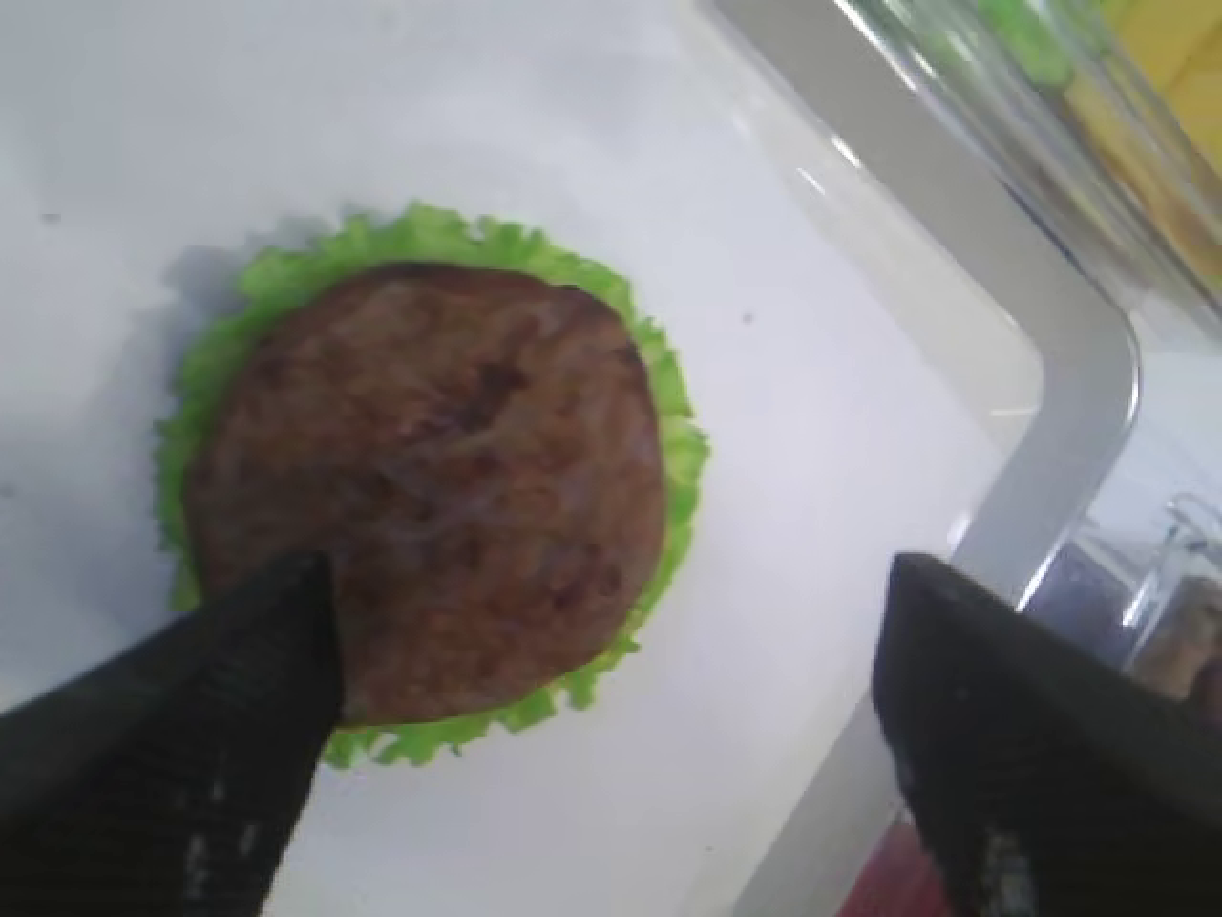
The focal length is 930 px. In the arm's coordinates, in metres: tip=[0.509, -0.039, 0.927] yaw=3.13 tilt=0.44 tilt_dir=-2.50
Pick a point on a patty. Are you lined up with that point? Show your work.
Patty: at (430, 505)
Going straight down, the gripper lands at: (517, 539)
Error right in the picture ≈ -0.015 m
Error up in the picture ≈ 0.007 m
Picture right, in the arm's axes = (cos(yaw), sin(yaw)) = (cos(3.13), sin(3.13)) = (-1.000, 0.012)
Picture up, in the arm's axes = (-sin(yaw), cos(yaw)) = (-0.012, -1.000)
Move = error right × picture right + error up × picture up = -0.015 × (-1.000, 0.012) + 0.007 × (-0.012, -1.000) = (0.015, -0.007) m
Goal = tip + move = (0.509, -0.039) + (0.015, -0.007) = (0.524, -0.046) m
Length of the move = √(0.015² + (-0.007)²) = 0.017 m
Lined up (within 0.02 m)? 0.017 < 0.02, so yes
